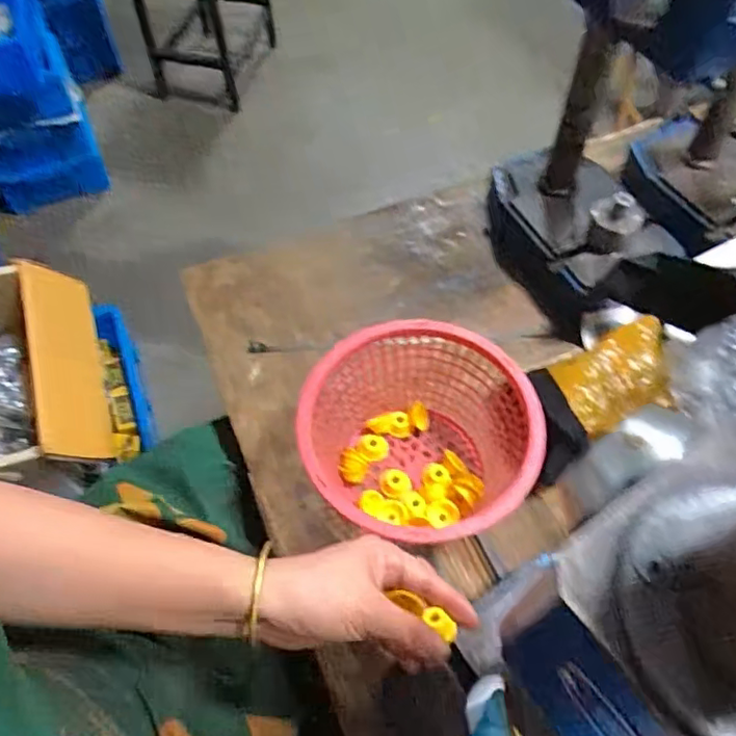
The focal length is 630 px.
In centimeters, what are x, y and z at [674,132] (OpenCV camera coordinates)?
(33.8, -26.0, 69.7)

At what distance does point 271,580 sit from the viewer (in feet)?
1.214

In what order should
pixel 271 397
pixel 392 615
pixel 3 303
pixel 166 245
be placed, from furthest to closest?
pixel 166 245
pixel 3 303
pixel 271 397
pixel 392 615

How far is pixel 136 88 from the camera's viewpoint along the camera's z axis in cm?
160.3

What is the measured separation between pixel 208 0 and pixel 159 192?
1.375 feet

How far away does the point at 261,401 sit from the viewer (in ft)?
1.866

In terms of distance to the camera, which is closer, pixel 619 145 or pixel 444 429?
pixel 444 429

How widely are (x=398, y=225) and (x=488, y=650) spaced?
43.7cm

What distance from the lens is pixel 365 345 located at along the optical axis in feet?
1.622

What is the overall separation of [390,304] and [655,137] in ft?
1.189

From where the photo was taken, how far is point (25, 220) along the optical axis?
54.20 inches

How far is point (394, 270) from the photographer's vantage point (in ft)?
2.158

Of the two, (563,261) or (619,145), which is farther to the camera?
(619,145)

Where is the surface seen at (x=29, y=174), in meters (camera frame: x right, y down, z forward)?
(-0.737, -0.422, 1.373)

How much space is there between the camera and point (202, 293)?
65.0 cm

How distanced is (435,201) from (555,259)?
0.537ft

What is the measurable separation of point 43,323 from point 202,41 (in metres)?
0.915

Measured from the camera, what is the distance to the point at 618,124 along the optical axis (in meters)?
0.726

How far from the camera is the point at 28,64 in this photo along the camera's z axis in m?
1.223

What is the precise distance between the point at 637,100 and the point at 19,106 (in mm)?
1052

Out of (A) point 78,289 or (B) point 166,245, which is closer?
(A) point 78,289

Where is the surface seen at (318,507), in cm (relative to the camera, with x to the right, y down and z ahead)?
(-4.2, 11.8, 53.0)

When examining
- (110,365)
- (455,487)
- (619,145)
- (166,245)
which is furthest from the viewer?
(166,245)
